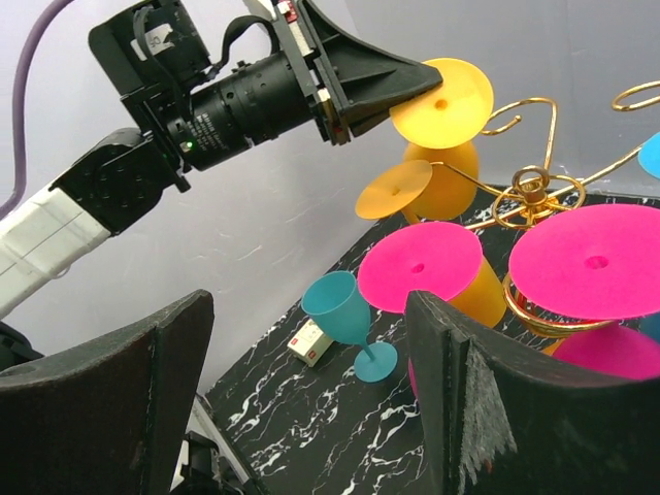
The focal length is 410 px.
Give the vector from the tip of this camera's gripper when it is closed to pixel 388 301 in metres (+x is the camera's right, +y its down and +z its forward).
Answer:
(0.040, 0.011, 0.079)

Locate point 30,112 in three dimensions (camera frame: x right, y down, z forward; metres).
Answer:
(-0.436, -0.201, 0.582)

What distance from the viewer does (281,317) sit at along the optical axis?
0.859 meters

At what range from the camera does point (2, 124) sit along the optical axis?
1.865 ft

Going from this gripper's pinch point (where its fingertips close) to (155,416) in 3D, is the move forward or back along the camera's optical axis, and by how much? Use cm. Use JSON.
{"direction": "back", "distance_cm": 5.3}

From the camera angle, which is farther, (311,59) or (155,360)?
(311,59)

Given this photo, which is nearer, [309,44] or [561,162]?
[309,44]

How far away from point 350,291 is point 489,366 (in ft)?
1.658

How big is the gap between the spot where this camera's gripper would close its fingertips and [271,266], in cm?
71.8

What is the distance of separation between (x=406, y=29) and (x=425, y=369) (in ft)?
2.668

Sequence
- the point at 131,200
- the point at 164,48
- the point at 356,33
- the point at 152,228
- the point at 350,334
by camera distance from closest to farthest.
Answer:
the point at 164,48
the point at 131,200
the point at 350,334
the point at 152,228
the point at 356,33

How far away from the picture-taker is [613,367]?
209 millimetres

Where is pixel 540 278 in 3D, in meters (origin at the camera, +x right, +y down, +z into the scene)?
(0.097, 0.013, 0.186)

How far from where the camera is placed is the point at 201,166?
0.324 meters

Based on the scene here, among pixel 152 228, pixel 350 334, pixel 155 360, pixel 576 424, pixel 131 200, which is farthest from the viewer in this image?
pixel 152 228

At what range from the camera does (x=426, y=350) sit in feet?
0.396

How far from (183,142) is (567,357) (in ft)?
0.965

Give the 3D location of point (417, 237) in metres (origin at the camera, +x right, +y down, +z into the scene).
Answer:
(0.055, -0.009, 0.260)

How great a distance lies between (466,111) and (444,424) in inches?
9.96

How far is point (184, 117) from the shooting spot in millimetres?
300

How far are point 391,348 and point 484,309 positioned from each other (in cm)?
29.2

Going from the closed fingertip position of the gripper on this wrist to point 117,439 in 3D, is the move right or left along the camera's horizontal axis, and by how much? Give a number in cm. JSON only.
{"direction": "left", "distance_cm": 3.4}

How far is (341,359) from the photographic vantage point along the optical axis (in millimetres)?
684

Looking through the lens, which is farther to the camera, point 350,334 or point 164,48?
point 350,334

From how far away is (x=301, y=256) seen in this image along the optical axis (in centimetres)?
89.6

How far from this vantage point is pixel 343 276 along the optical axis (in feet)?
1.909

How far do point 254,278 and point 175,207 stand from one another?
215 mm
